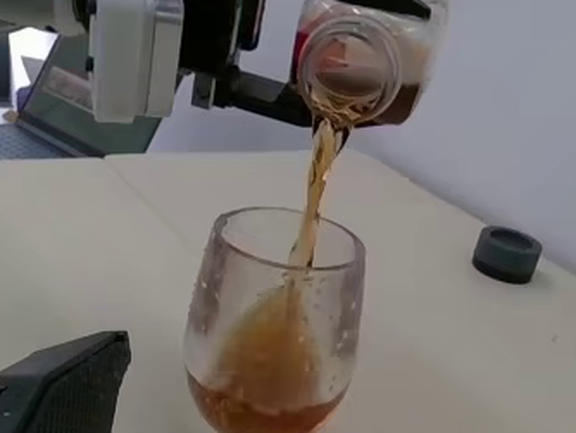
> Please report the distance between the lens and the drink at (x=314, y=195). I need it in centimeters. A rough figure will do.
28 centimeters
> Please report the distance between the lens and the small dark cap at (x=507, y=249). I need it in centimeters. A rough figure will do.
67 centimeters
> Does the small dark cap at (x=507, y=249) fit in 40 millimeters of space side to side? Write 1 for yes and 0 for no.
0
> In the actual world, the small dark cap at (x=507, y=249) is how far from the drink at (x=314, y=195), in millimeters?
440 millimeters
